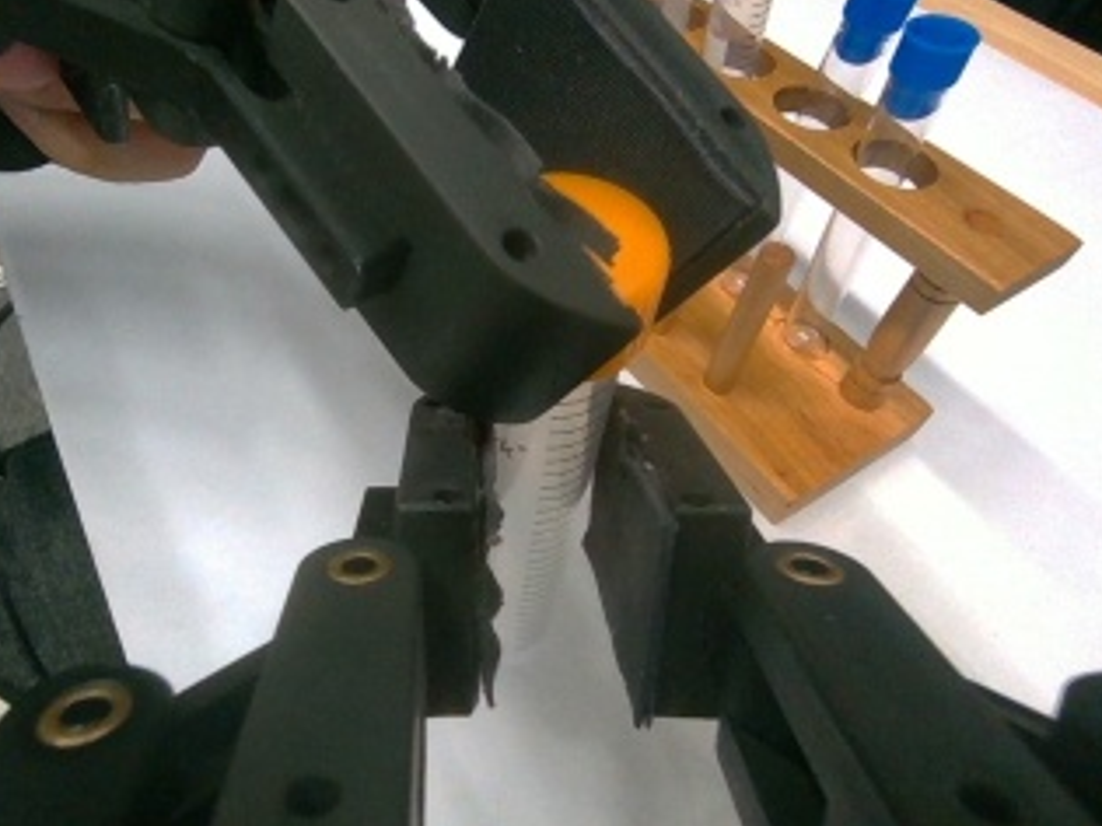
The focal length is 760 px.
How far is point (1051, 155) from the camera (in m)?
0.357
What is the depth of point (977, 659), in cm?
21.1
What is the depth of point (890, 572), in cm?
22.7
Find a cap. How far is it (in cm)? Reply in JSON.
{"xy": [942, 36], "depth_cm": 17.4}
